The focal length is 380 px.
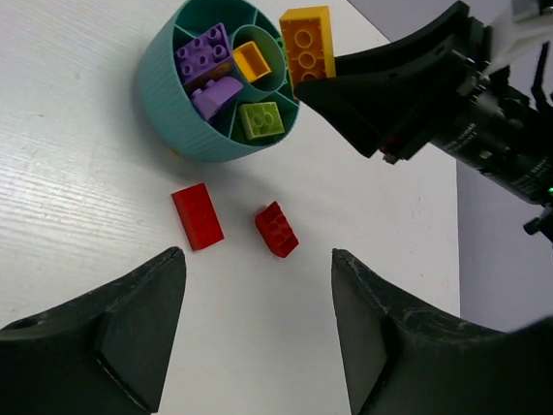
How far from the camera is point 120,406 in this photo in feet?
0.281

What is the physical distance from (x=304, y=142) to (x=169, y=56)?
26.5 cm

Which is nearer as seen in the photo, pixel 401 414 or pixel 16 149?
pixel 401 414

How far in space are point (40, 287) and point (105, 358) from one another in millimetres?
275

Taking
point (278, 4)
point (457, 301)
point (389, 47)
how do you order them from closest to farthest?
point (389, 47), point (278, 4), point (457, 301)

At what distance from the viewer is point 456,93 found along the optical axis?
0.800ft

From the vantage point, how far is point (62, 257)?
31.6 centimetres

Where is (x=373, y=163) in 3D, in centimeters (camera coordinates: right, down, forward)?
(16.3, -7.4, 64.6)

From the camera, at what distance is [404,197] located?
0.699 metres

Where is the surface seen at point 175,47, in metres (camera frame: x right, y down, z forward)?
(-0.088, -0.139, 0.331)

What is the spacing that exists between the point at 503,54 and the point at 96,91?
0.331 m

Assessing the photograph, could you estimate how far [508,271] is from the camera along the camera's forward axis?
781mm

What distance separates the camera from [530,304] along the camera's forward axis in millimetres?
738

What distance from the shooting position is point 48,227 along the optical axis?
1.025ft

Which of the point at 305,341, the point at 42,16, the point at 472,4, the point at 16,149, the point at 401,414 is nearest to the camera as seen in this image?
the point at 401,414

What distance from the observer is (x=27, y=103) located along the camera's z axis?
1.036 ft

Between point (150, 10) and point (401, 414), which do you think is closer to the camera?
point (401, 414)

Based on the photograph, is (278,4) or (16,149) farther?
(278,4)

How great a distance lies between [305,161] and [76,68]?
30.0 cm

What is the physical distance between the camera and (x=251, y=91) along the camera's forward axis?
0.333 m

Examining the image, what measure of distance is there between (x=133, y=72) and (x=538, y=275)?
79.8 cm

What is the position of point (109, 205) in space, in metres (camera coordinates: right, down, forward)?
(-0.154, -0.002, 0.349)

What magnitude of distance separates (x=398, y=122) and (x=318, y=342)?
330 millimetres
